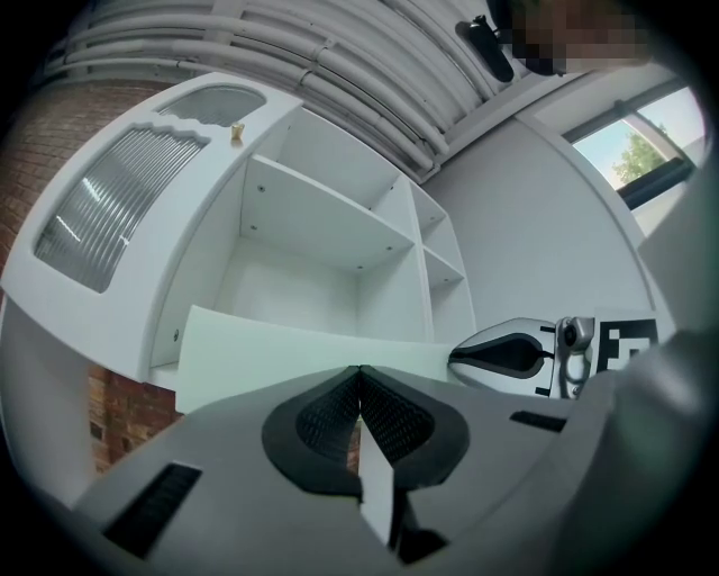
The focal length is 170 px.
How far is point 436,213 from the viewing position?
0.664 meters

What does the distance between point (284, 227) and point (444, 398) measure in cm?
40.6

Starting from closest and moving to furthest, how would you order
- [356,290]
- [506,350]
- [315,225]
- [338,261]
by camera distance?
[506,350], [315,225], [338,261], [356,290]

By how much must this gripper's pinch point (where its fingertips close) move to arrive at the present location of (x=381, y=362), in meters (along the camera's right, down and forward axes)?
(0.009, 0.007, 0.013)

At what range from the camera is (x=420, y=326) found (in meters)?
0.327

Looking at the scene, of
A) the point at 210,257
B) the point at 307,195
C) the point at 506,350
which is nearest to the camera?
the point at 506,350

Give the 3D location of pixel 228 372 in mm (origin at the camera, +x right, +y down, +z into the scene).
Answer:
(-84, 57, 86)

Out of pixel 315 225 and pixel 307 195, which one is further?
pixel 315 225

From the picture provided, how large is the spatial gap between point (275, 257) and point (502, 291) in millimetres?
934

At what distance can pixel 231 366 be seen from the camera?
0.087m

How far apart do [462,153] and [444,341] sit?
1.452 meters

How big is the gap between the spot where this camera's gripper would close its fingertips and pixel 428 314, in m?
0.264

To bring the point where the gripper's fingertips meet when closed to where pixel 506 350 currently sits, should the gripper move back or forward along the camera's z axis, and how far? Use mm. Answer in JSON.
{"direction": "forward", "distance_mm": 25}

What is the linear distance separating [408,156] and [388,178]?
0.742 m

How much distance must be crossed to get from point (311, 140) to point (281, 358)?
597mm

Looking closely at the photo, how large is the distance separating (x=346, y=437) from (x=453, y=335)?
555 mm

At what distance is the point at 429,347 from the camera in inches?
5.88

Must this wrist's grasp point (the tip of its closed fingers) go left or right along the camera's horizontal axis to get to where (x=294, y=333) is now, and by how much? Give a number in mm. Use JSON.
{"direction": "left", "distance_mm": 50}

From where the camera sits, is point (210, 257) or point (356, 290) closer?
point (210, 257)

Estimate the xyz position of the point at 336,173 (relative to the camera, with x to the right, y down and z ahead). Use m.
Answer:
(-0.080, -0.390, 0.532)

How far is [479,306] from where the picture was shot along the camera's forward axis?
73.3cm

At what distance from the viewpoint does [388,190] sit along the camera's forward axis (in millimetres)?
581

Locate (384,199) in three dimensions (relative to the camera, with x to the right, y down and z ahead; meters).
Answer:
(0.094, -0.311, 0.578)

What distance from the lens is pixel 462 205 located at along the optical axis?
96.2cm

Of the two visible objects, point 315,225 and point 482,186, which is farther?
point 482,186

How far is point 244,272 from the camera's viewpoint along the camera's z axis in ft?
1.211

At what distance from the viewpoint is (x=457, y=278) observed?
21.82 inches
